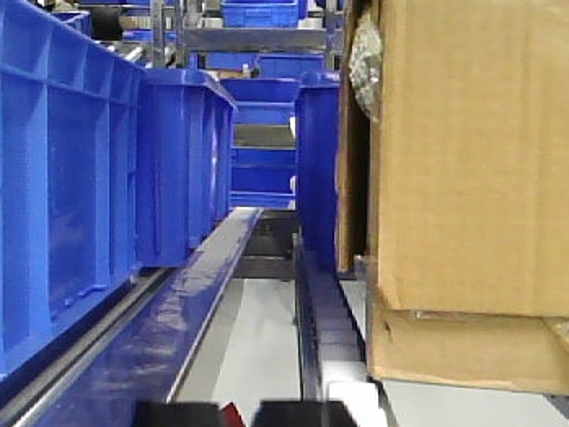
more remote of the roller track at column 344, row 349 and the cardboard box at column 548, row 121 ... the roller track
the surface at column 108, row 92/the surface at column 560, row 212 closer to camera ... the surface at column 560, row 212
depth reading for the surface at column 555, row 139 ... 35.1 centimeters
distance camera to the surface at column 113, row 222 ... 56.7 centimeters
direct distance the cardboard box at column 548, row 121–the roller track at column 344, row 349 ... 16.3 centimeters
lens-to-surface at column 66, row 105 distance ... 42.8 centimeters
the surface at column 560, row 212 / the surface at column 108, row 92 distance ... 28.9 centimeters
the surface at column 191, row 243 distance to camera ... 73.5 centimeters
